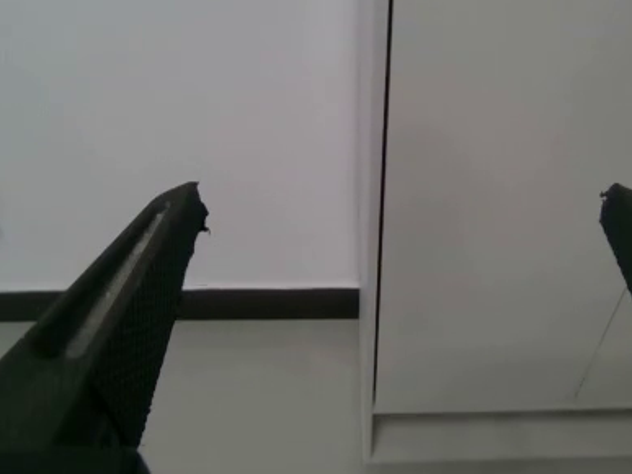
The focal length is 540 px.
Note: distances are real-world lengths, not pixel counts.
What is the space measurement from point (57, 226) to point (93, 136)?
0.14 meters

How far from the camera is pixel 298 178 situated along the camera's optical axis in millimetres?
627

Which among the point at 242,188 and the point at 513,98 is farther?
the point at 242,188

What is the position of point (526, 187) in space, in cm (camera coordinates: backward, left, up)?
(-36.2, -14.9, 3.5)

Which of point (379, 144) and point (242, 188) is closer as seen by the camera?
point (379, 144)

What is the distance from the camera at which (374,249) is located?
399 mm

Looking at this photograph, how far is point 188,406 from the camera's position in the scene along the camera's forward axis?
69.0cm

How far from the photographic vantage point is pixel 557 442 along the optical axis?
644mm

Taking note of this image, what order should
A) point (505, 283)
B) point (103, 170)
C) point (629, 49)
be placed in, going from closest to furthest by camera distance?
point (629, 49) < point (505, 283) < point (103, 170)

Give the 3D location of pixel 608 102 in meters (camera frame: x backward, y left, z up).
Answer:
(-0.318, -0.185, 0.085)

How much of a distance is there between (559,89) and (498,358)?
0.28 meters

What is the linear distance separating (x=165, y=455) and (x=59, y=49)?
1.530ft

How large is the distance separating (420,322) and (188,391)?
0.37 meters

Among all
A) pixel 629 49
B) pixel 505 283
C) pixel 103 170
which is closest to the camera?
pixel 629 49

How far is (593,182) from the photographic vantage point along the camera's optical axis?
358mm

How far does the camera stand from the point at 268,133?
59.2 cm

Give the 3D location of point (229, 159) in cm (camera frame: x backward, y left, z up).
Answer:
(-61.5, 9.8, 8.9)

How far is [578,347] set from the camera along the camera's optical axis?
1.605ft

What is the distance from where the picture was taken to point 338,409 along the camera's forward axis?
681mm

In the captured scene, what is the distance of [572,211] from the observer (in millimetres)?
376

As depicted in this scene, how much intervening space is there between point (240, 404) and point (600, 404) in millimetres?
430

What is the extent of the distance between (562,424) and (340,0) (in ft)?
1.86

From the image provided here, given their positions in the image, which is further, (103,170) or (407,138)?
(103,170)
